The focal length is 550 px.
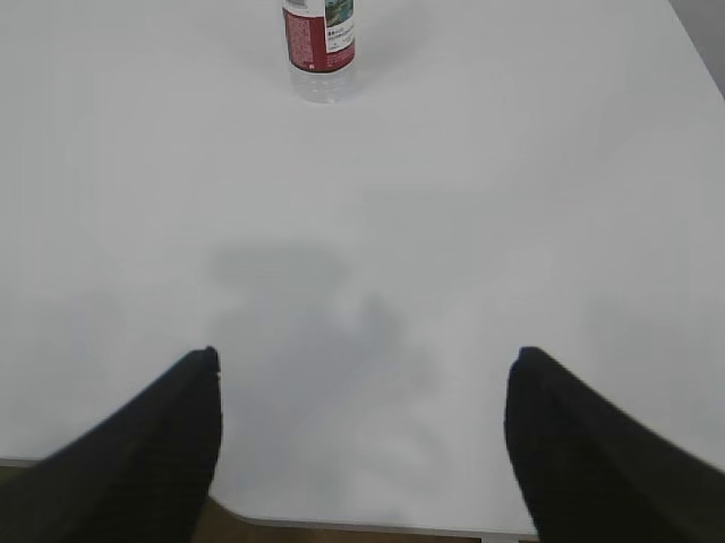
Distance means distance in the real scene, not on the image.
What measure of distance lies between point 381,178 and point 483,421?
21.6 cm

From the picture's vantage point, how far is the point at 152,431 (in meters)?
0.09

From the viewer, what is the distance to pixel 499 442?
0.34 meters

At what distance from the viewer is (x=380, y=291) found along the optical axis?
0.40 metres

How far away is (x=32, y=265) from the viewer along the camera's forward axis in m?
0.42

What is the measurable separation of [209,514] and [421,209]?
0.26m

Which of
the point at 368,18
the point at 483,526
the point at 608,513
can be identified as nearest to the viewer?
the point at 608,513

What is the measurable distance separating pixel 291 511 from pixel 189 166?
0.964 feet

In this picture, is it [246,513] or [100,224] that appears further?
[100,224]

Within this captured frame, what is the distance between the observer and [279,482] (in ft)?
1.06

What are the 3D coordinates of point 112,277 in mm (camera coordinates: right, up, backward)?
(-185, -20, -409)

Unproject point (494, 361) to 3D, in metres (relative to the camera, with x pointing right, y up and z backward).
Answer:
(0.086, -0.073, -0.369)

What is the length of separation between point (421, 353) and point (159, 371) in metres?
0.17

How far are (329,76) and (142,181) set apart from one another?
0.19 metres

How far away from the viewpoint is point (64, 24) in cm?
60.7

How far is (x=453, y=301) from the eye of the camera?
0.40 meters

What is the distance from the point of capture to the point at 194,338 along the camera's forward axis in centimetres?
37.9

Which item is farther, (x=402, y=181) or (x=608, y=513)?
(x=402, y=181)

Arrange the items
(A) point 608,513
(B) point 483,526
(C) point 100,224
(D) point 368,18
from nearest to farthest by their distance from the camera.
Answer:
(A) point 608,513, (B) point 483,526, (C) point 100,224, (D) point 368,18

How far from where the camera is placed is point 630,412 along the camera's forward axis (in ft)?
1.14

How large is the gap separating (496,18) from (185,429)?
0.62m

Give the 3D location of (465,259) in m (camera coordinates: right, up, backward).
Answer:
(0.075, -0.007, -0.418)

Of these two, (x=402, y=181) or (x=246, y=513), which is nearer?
(x=246, y=513)
